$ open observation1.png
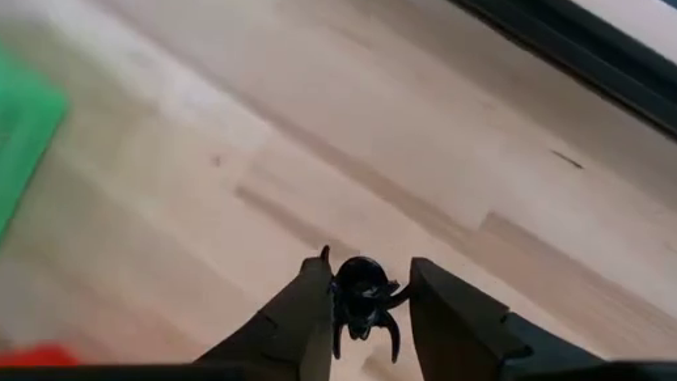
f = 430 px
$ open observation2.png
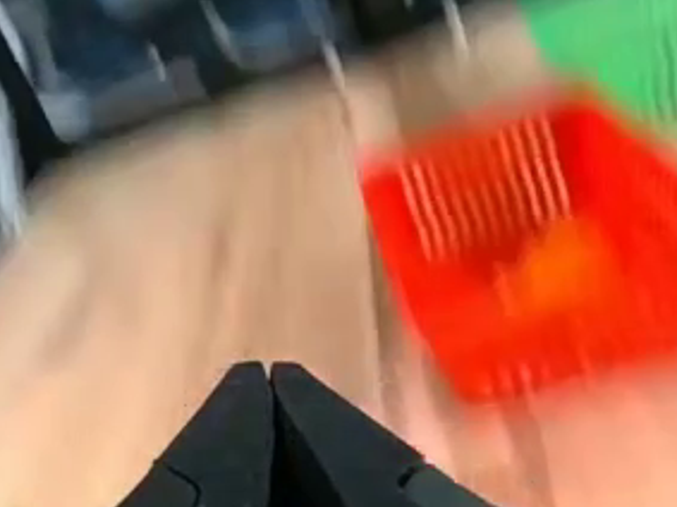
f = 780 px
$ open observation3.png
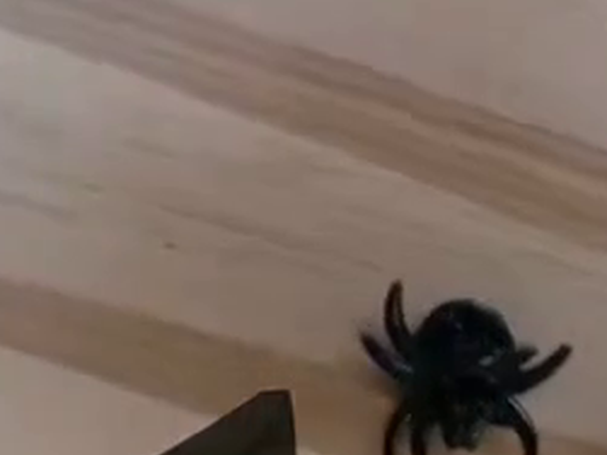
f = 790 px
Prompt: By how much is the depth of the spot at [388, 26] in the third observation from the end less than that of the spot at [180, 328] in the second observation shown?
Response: 8.8 inches.

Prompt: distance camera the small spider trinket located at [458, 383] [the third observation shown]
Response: ~4.3 inches.

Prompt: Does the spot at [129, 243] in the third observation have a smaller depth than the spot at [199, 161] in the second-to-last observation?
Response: Yep.

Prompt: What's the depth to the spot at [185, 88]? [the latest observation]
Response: ~4.2 inches.

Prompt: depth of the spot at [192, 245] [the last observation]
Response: ~4.4 inches.

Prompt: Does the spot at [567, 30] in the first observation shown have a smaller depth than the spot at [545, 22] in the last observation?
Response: Nope.

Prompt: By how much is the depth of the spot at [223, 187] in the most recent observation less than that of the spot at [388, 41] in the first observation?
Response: 3.8 inches.

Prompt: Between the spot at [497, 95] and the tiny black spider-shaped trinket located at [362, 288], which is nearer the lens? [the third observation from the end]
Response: The tiny black spider-shaped trinket located at [362, 288].

